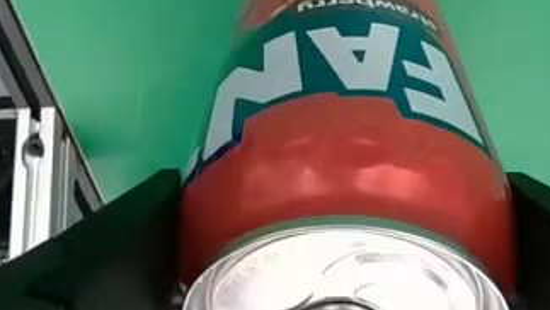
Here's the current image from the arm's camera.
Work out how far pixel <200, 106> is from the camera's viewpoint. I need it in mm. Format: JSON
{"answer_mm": 227}
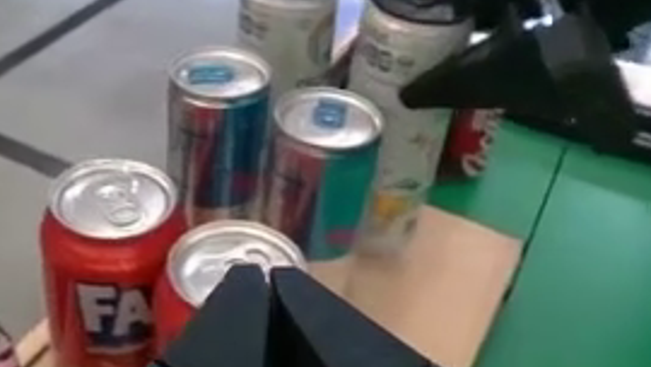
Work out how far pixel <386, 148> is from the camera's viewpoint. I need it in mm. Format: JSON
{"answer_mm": 453}
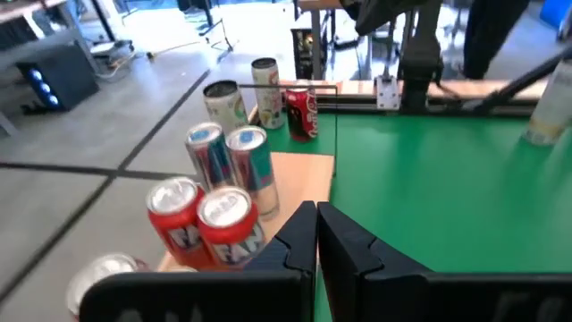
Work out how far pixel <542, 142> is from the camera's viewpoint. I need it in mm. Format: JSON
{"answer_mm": 569}
